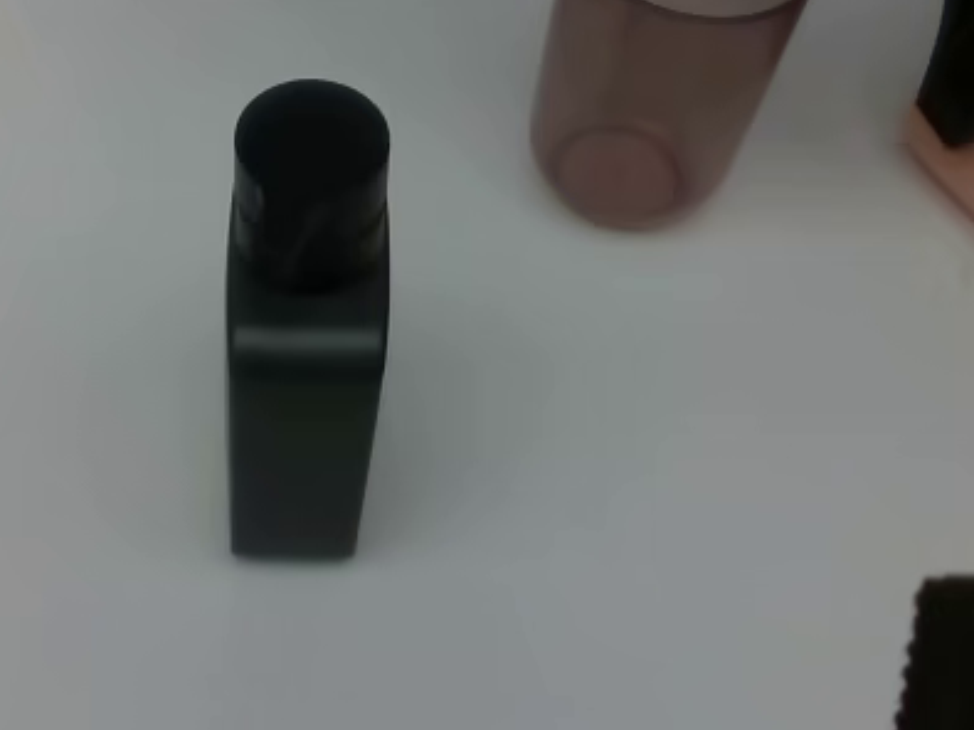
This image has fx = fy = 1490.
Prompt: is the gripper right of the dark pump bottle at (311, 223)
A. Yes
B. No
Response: A

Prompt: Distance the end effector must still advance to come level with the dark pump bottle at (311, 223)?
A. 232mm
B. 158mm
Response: B

